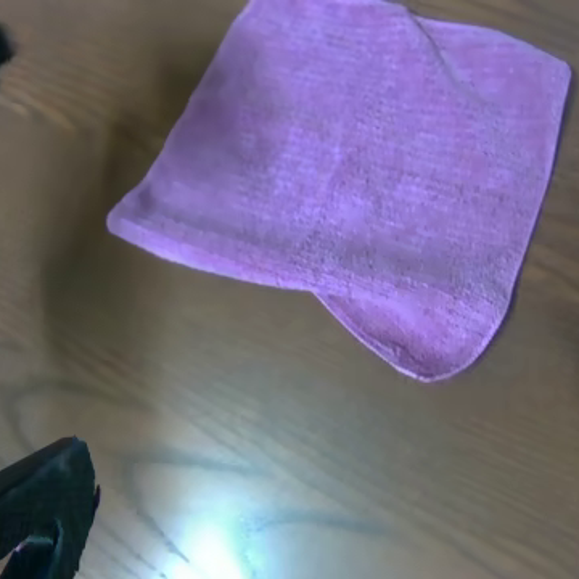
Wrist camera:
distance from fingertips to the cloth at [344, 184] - 318 mm
